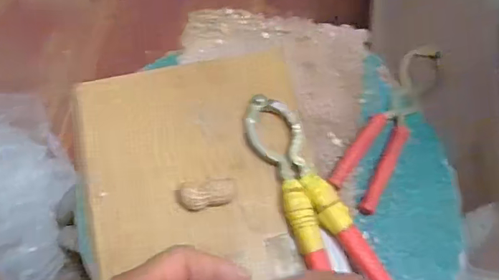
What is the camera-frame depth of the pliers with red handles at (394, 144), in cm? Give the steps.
Edge pixels: (433, 48), (358, 208)
Real size across the line of sight ≈ 13.6 cm
Size in the image = √((433 − 358)² + (208 − 48)²) = 177 px
Focal length ≈ 490 px
Depth = focal length × real size / size in the image = 490 × 13.6 / 177 = 37.6 cm
